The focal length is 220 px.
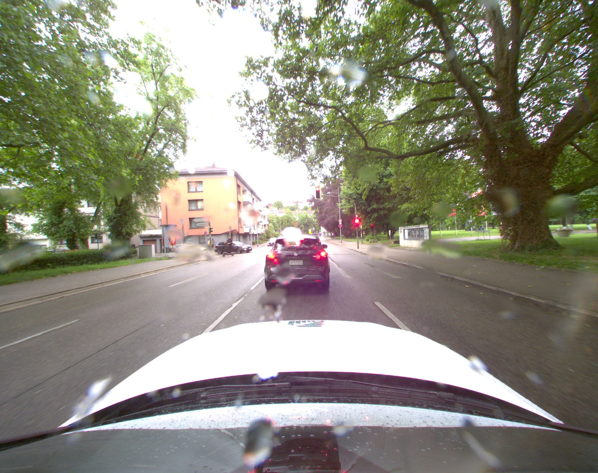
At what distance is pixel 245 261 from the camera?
589 inches

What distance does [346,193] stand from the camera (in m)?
33.0

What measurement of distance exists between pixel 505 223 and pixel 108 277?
17761mm

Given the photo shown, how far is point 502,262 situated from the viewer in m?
8.76

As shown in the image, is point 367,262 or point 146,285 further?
point 367,262

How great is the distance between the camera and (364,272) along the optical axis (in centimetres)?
924

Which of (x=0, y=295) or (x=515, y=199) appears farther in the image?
(x=515, y=199)

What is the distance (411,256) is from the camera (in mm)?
13156

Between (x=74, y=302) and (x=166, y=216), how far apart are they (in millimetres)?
31477

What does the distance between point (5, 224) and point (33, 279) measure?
64.6 feet

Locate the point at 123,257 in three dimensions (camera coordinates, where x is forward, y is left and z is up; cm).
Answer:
(1807, 1454, -179)

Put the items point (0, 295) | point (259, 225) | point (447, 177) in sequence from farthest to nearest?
point (259, 225), point (447, 177), point (0, 295)

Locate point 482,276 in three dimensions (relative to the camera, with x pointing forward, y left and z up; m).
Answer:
(7.05, -5.64, -1.27)

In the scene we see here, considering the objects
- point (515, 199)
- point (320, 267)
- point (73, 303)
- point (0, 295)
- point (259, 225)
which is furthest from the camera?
point (259, 225)

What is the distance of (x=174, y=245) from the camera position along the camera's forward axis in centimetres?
2176

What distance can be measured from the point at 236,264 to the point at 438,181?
639 inches

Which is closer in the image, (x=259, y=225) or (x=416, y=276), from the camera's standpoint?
(x=416, y=276)

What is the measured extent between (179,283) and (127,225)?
13545mm

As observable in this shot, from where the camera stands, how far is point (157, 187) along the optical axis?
16.9 metres

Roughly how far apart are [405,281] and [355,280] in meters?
1.60

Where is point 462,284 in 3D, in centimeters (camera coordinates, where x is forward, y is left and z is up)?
(674, -480, -147)

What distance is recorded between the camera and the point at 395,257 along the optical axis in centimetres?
1363

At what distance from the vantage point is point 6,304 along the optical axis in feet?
19.8
